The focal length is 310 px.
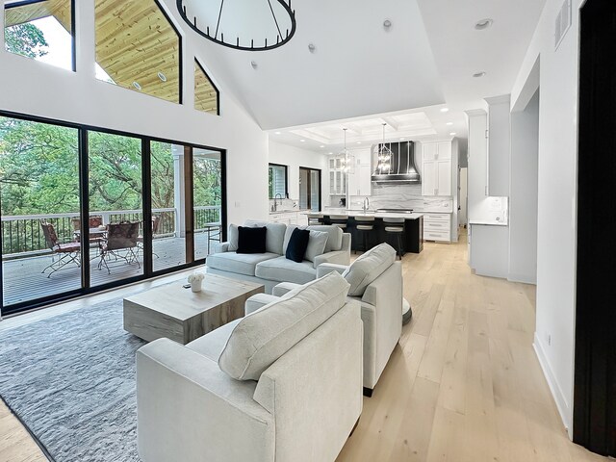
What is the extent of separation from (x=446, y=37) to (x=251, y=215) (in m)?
5.04

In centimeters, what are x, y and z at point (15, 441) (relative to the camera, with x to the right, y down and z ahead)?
(-158, 114, 168)

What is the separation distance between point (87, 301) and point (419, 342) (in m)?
3.90

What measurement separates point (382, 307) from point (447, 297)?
2.28 m

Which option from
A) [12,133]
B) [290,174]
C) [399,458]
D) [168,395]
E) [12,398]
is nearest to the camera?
[168,395]

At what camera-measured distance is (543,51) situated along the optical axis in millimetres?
2521

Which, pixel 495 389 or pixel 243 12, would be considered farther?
pixel 243 12

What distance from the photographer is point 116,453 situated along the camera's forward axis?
158cm

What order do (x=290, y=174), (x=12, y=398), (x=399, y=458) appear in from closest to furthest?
(x=399, y=458)
(x=12, y=398)
(x=290, y=174)

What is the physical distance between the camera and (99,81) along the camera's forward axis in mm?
4078

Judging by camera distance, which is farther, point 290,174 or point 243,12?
point 290,174

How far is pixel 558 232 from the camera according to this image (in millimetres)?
2000

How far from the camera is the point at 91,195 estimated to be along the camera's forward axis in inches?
163

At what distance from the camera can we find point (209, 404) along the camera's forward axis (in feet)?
3.65

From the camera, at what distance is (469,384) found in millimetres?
2166

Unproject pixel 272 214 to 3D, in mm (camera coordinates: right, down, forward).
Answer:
(-953, -457, 8422)

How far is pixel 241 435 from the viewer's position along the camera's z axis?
103cm

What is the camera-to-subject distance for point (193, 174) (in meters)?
5.67

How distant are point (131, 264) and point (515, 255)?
5965 millimetres

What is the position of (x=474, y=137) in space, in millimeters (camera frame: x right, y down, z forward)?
(3036, -1716, 5680)

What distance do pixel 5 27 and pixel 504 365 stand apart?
18.9 ft

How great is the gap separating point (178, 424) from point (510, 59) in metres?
4.45

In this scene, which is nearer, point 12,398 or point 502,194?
point 12,398
